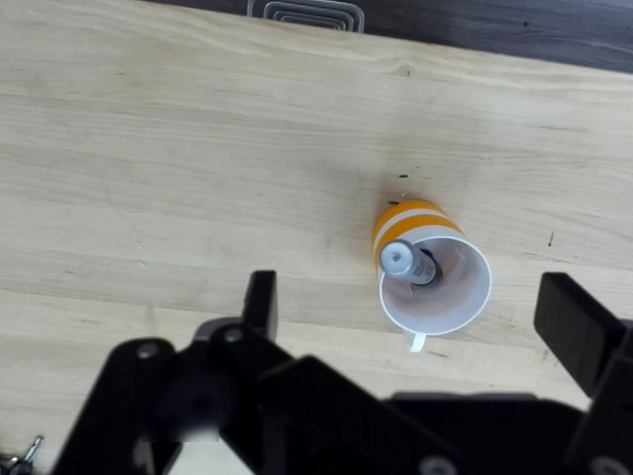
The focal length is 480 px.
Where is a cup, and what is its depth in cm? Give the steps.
Position in the image: (447, 309)
Edges: (385, 210), (463, 326)
Size in the image = sqrt((463 - 385)^2 + (326 - 210)^2) = 140 px
True size ≈ 10.3 cm
Distance = focal length * true size / size in the image = 480 * 10.3 / 140 = 35.3 cm
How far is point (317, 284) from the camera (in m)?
0.403
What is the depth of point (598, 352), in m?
0.128
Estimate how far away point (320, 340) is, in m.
0.424
